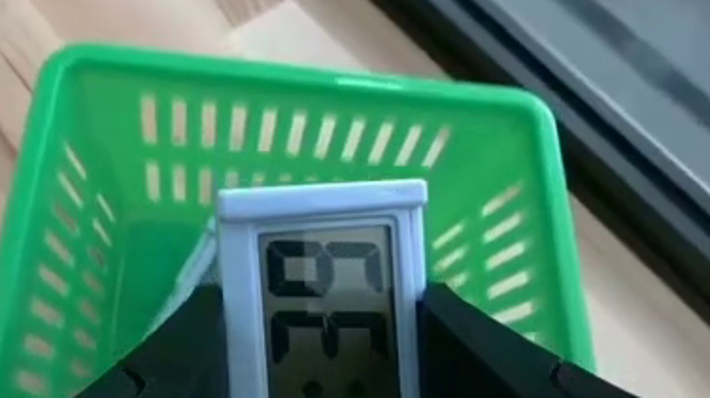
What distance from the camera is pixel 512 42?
0.694 feet

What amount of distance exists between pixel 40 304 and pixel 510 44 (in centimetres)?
16.6

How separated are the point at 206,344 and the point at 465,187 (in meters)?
0.091

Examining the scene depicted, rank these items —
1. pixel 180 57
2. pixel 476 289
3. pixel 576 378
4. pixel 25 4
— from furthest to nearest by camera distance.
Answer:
pixel 25 4 → pixel 476 289 → pixel 180 57 → pixel 576 378

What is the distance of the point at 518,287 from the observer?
139 millimetres

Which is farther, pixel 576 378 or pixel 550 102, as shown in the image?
pixel 550 102

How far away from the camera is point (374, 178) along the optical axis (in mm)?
157

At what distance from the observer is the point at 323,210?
94 mm

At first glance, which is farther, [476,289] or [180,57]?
[476,289]

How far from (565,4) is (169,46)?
0.157m

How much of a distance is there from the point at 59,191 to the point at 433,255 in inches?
3.92

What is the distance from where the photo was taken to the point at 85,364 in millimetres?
134

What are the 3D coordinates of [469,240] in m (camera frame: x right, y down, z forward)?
(0.028, 0.010, 0.160)

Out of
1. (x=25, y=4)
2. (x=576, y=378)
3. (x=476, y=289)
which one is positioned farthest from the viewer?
(x=25, y=4)

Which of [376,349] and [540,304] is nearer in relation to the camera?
[376,349]

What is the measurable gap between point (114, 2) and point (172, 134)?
0.290 ft

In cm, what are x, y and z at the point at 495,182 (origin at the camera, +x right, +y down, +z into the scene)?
(3.2, -0.4, 14.8)

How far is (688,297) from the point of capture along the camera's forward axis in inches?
7.95

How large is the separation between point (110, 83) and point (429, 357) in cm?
8.5

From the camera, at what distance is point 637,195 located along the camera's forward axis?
19.6cm

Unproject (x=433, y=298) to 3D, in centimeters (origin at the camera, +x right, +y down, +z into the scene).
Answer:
(1.2, 1.6, 10.0)

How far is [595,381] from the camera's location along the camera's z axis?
0.073 meters

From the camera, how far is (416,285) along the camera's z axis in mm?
97
